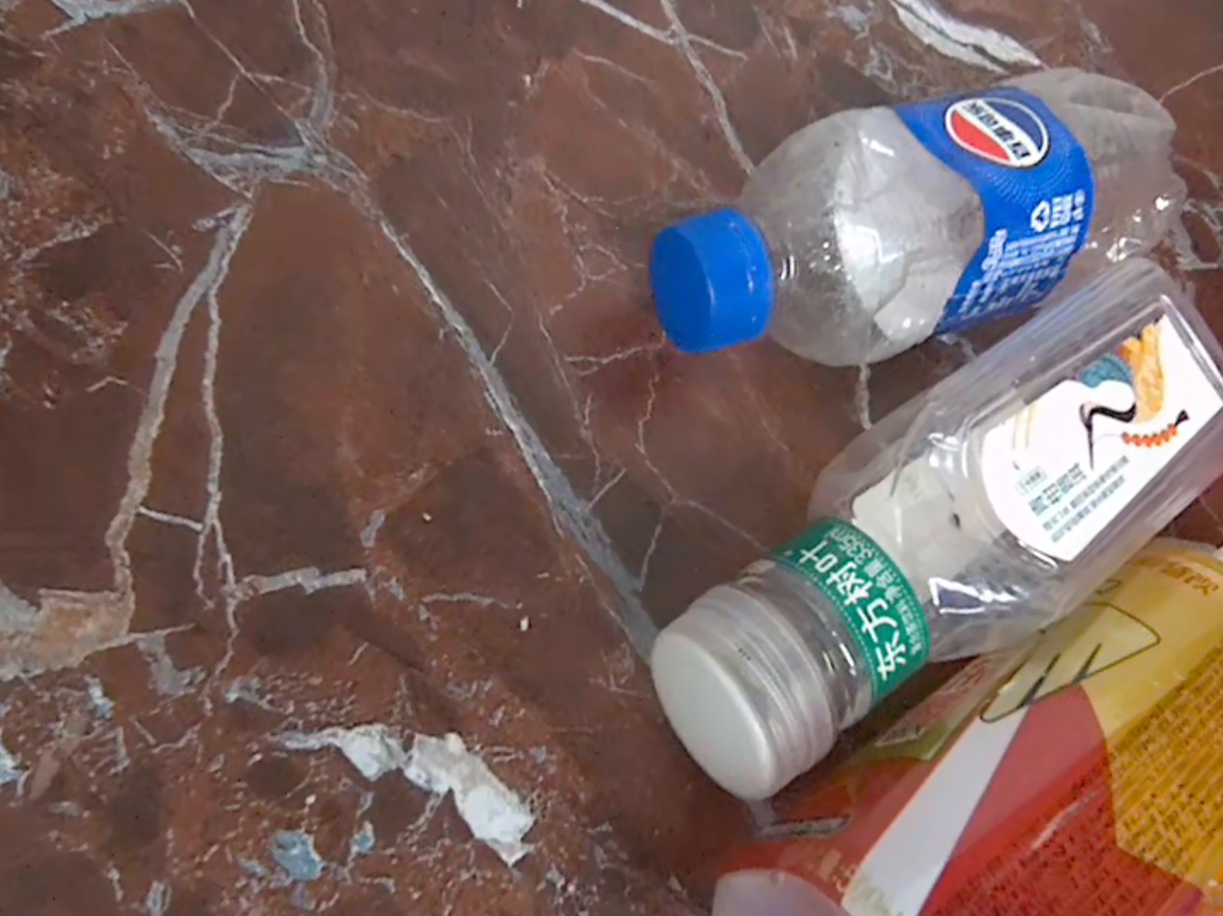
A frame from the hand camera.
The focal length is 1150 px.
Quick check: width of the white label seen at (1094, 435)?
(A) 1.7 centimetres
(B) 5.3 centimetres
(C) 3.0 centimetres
C
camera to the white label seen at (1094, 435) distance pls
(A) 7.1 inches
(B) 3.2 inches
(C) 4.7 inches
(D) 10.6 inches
D
